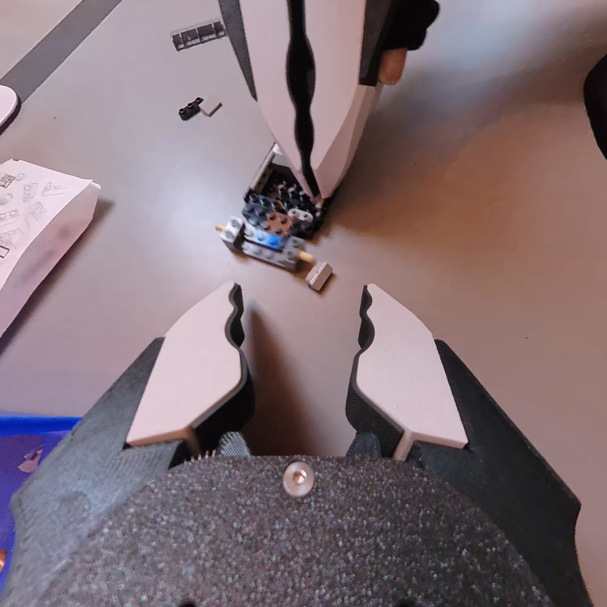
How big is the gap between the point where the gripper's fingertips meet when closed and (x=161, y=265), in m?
0.095

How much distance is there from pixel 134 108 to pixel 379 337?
10.76 inches

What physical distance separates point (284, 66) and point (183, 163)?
0.356ft

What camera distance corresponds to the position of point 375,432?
0.068m

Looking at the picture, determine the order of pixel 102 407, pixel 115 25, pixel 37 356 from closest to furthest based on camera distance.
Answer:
pixel 102 407
pixel 37 356
pixel 115 25

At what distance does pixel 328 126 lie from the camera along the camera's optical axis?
12.2 centimetres

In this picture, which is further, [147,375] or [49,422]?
[49,422]

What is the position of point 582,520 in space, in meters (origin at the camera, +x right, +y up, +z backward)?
(0.118, -0.092, -0.108)

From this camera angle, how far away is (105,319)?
157mm

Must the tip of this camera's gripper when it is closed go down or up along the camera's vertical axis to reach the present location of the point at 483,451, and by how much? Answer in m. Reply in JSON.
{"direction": "down", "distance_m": 0.043}

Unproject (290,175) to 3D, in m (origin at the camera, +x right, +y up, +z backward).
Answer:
(-0.009, 0.086, -0.171)

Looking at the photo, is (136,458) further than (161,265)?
No

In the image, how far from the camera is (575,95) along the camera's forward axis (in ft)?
0.586

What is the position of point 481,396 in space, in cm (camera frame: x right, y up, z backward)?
(4.9, -2.6, -7.0)

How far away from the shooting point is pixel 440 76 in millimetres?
196

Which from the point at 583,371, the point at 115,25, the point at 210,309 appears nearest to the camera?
the point at 210,309

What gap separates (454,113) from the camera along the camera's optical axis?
183 mm

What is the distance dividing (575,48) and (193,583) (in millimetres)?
357

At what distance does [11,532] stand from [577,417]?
27.6cm

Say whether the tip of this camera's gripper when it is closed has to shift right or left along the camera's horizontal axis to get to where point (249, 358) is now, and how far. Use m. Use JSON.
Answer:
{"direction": "left", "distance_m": 0.029}

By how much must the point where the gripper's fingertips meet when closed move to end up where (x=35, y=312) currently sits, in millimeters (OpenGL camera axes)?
(-170, -15, -19)

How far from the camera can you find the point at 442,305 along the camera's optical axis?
0.142 m

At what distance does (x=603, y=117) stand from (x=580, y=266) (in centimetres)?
10.7

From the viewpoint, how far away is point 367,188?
0.170m

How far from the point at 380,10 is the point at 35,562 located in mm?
172

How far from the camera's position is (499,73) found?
0.628 feet

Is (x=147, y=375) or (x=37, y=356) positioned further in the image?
(x=37, y=356)
